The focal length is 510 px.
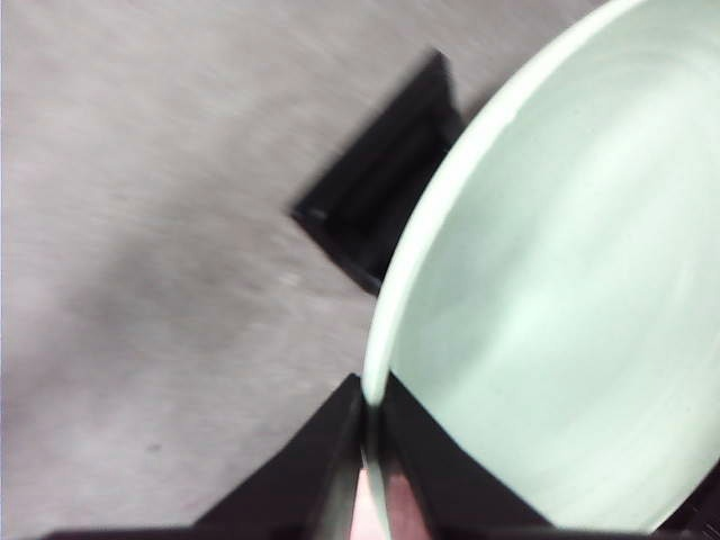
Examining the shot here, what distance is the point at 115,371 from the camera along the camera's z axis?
33.3 cm

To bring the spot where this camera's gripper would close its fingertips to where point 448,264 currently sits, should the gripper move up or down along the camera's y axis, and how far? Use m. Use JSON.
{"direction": "up", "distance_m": 0.031}

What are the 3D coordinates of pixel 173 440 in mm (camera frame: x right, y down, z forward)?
(-121, 107, 315)

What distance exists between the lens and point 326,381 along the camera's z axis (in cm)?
30.7

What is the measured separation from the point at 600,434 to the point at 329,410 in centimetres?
14.7

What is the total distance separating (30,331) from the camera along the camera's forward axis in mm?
352

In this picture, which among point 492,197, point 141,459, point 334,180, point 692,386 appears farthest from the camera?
point 141,459

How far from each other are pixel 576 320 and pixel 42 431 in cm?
33.6

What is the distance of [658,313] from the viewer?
19.9cm

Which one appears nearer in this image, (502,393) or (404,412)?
(404,412)

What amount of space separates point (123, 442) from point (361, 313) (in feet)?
0.561

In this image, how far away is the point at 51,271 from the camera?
360mm

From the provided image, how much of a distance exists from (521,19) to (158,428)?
0.356m

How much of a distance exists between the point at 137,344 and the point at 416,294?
265mm

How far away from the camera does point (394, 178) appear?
0.911ft

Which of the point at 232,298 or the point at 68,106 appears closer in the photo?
the point at 232,298

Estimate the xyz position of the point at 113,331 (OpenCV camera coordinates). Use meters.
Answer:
(-0.171, 0.042, 0.340)

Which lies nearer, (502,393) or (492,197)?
(492,197)

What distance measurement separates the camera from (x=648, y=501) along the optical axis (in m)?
0.198

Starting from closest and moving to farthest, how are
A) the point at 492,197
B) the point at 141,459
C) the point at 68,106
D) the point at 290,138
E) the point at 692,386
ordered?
the point at 492,197
the point at 692,386
the point at 141,459
the point at 290,138
the point at 68,106

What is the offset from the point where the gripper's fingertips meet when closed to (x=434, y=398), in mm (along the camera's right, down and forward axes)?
(19, 10, 32)

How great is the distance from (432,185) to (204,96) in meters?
0.317

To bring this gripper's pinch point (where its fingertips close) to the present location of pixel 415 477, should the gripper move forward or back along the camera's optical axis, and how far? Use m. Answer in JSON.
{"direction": "back", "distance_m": 0.046}

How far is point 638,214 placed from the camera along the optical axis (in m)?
0.173

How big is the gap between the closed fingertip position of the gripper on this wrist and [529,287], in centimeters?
6.8

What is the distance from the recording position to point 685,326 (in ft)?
0.668

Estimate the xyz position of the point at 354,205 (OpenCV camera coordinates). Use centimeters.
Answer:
(-0.7, -3.3, 26.4)
